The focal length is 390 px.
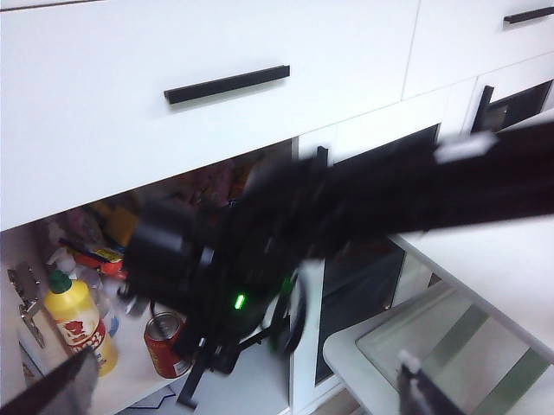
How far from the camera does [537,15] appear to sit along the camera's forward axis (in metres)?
0.688

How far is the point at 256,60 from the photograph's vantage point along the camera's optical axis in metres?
0.444

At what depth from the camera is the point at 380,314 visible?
896 mm

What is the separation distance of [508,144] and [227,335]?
0.242 m

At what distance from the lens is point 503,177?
214 millimetres

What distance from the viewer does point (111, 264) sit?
0.723 meters

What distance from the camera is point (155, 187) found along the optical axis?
996 mm

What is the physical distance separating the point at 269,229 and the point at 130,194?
866 millimetres

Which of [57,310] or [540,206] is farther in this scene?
[57,310]

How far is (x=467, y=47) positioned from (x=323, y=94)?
296mm

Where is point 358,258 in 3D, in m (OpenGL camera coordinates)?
(0.154, -0.104, -0.813)

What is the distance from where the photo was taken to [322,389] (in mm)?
1056

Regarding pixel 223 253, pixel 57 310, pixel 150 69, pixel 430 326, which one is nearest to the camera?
pixel 223 253

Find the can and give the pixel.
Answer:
[165, 345]

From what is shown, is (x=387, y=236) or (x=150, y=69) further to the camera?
(x=150, y=69)

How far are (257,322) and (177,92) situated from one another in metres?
0.245

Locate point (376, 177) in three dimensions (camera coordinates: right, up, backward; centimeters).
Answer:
(5.5, 1.9, -23.5)

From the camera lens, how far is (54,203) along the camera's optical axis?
40.2 cm
